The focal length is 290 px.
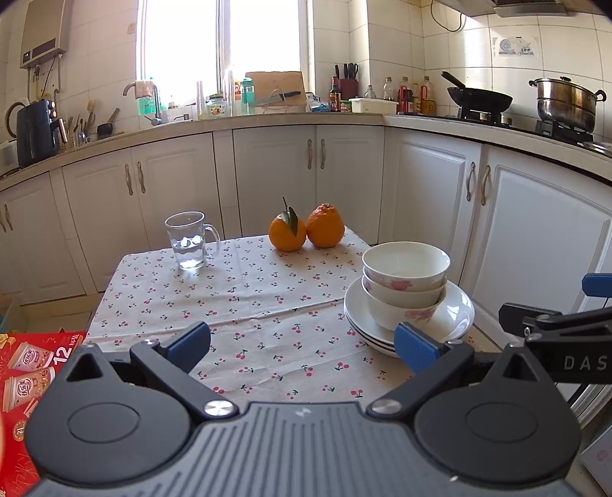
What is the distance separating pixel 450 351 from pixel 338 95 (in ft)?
5.858

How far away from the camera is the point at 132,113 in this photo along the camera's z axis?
4.278ft

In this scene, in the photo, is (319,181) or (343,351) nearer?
(343,351)

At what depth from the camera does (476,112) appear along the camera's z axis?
910 millimetres

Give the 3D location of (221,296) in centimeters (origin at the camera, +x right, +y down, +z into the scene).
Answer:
(-13.7, 6.6, 46.1)

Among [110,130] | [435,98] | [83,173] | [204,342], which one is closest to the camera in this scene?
[204,342]

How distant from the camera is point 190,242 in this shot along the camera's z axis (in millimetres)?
514

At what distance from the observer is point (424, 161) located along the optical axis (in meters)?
1.105

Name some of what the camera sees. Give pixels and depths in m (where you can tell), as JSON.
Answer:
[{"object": "cherry-print cloth", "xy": [260, 306], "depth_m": 0.439}, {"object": "red box", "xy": [27, 363]}]

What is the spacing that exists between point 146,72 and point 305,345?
182.6 centimetres

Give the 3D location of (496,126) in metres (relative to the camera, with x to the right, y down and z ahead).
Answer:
(0.627, -0.423, 0.694)

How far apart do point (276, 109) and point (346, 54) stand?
66.5 cm

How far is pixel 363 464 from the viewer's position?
0.040 meters

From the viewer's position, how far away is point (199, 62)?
1.382 m

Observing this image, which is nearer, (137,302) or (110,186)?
(137,302)

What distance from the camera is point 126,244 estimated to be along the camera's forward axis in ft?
3.875

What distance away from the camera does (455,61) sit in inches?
47.75

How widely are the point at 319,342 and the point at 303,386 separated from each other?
0.076 m
